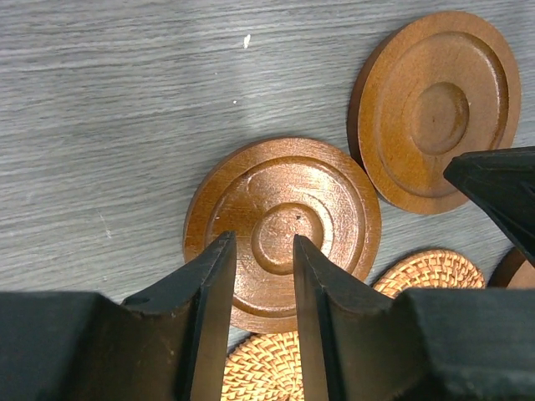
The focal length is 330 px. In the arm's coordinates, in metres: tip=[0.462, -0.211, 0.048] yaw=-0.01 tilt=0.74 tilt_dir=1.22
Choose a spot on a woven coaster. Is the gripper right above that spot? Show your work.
Woven coaster: pixel (262, 369)
Spot straight below the gripper: (252, 227)
Gap right in the image ≈ 0.008 m
Gap up in the image ≈ -0.090 m
Image right, in the arm's axes = (cos(yaw), sin(yaw)) = (cos(-0.01), sin(-0.01)) = (1.000, -0.010)
Image up, in the arm's axes = (-sin(yaw), cos(yaw)) = (0.010, 1.000)
Move = gap right · image right + gap up · image up = 0.008 · (1.000, -0.010) + (-0.090) · (0.010, 1.000) = (0.007, -0.090) m
New position = tip + move = (0.462, -0.211) + (0.007, -0.090) = (0.469, -0.301) m
Distance to move = √(0.007² + (-0.090)²) = 0.090 m
Lined up (within 0.02 m)? 0.090 ≥ 0.02, so no
